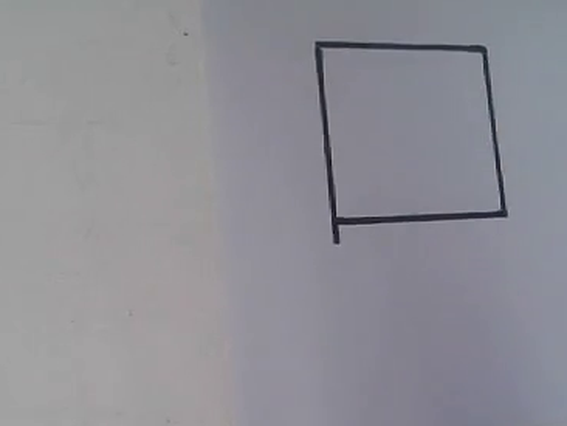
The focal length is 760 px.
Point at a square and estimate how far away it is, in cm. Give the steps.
Pixel: (411, 135)
Edge pixels: (400, 46), (419, 220)
Size in pixels = sqrt((419 - 400)^2 + (220 - 46)^2) = 175 px
Actual size ≈ 8.0 cm
Distance from the camera = focal length * actual size / size in pixels = 760 * 8.0 / 175 = 34.7 cm
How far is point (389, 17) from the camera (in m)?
0.34
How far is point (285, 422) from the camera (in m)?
0.30
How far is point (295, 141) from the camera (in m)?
0.32
